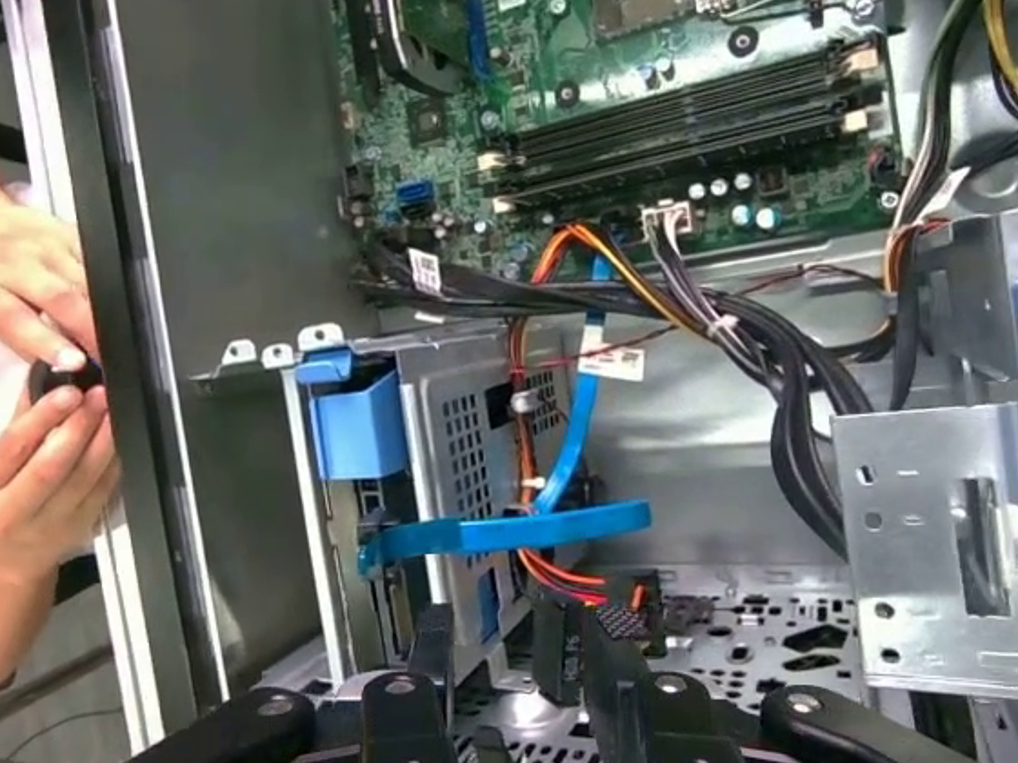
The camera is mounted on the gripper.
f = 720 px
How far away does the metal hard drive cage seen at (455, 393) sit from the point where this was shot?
10 inches
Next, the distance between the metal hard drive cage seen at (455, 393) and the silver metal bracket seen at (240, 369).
3 inches
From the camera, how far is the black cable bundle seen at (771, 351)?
9 inches
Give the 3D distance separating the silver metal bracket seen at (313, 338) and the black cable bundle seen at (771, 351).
6 inches
